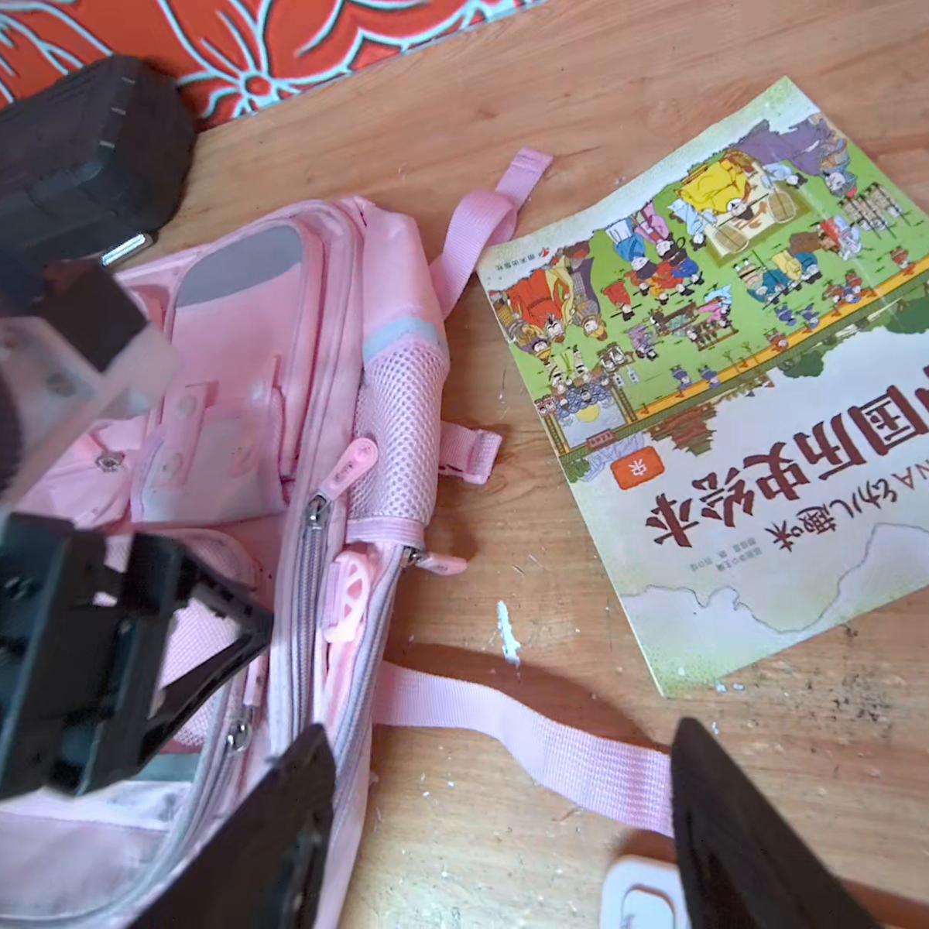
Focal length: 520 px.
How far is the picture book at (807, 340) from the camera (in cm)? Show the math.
True size ~ 23.4 cm
Opposite edges: (708, 129), (924, 587)
Size in pixels = sqrt((924 - 708)**2 + (587 - 129)**2) = 506 px
Depth = focal length * true size / size in pixels = 520 * 23.4 / 506 = 24.0 cm
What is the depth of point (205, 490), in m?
0.270
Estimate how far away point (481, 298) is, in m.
0.310
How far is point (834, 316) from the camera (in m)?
0.234
